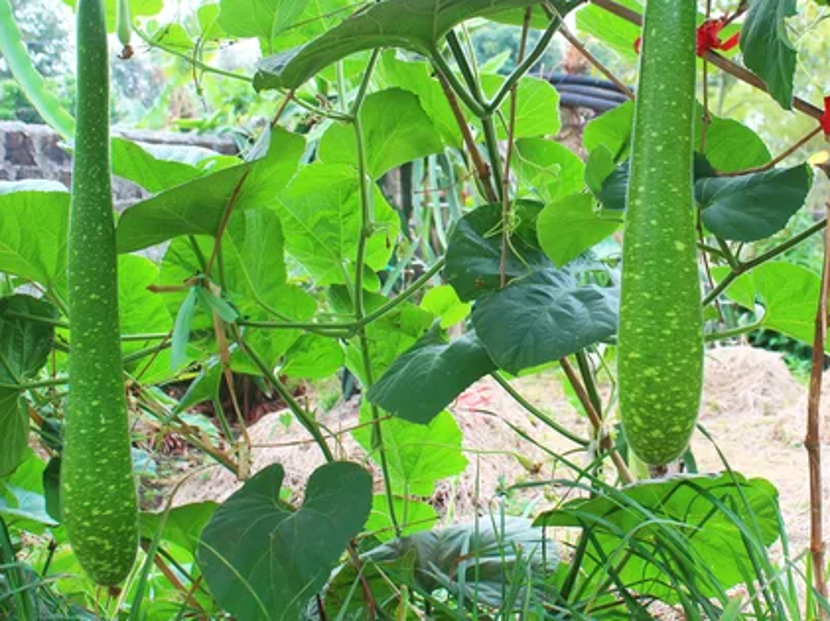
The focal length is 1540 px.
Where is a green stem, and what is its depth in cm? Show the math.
Position in the image: (359, 282)
Opposite edges: (371, 54), (395, 531)
Apparent size = sqrt((395 - 371)**2 + (531 - 54)**2) = 478 px
Physical size ~ 45.1 cm
Distance = focal length * physical size / apparent size = 1540 * 45.1 / 478 = 145.3 cm
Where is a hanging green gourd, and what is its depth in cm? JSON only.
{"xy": [97, 322], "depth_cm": 112.0}
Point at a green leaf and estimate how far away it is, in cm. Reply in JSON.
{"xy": [393, 28], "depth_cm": 118.5}
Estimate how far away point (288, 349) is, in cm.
162.1
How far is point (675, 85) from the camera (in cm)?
92.9
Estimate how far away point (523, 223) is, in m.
1.375
